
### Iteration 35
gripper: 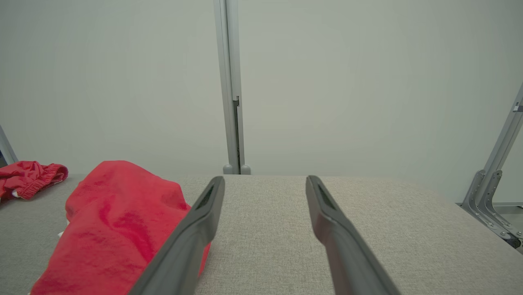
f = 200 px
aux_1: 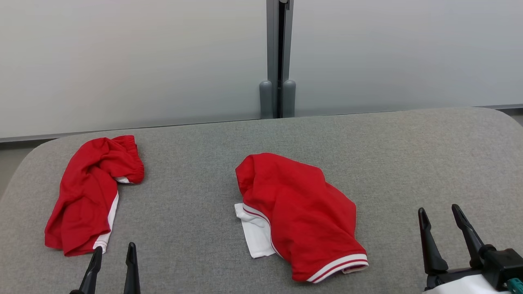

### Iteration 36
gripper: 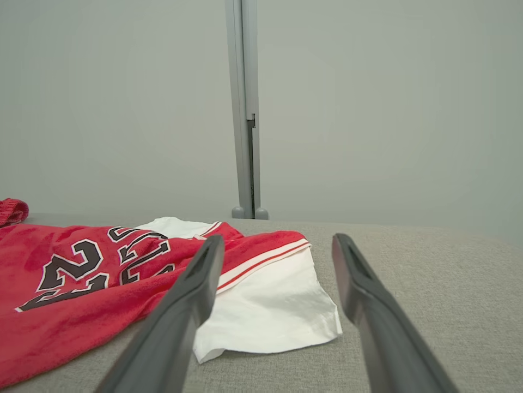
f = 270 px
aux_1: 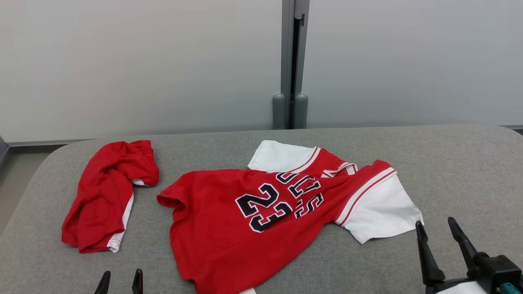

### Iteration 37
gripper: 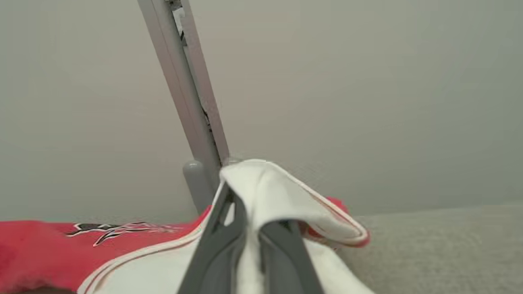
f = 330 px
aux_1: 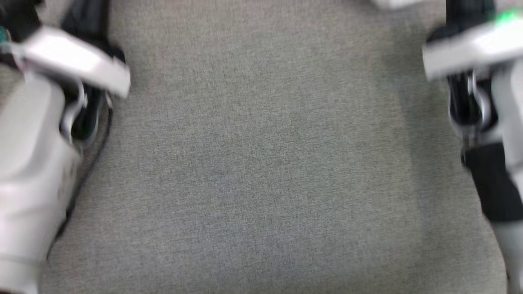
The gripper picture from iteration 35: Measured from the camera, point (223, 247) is 25.9 centimetres away.
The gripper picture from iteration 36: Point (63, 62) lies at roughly 72.6 centimetres from the camera.
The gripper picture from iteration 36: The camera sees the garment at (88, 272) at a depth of 28.7 centimetres.
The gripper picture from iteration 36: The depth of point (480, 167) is 67.6 centimetres.
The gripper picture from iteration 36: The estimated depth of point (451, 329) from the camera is 23.0 centimetres.
